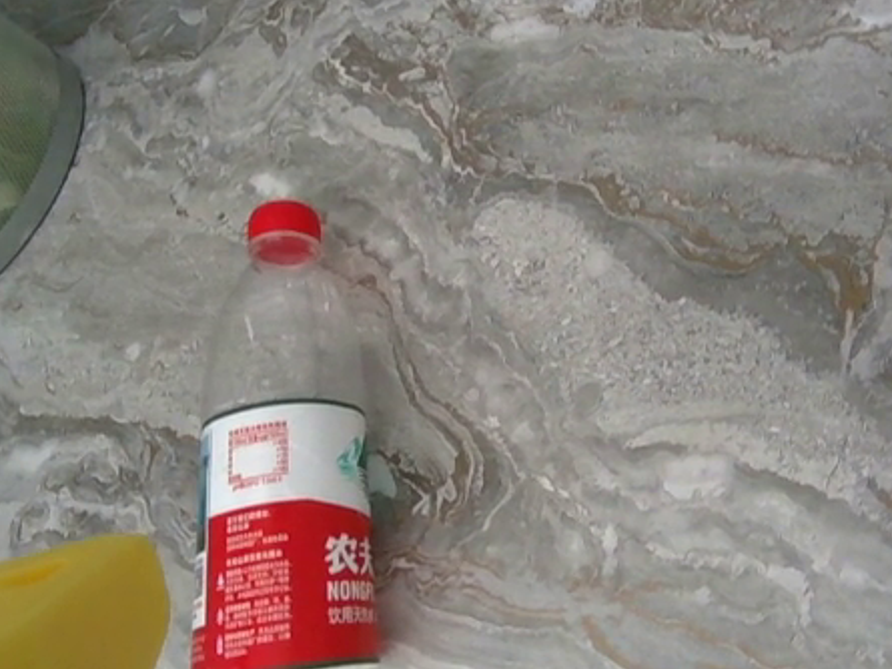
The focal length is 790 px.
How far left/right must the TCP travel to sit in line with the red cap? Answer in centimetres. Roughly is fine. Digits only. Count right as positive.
-11
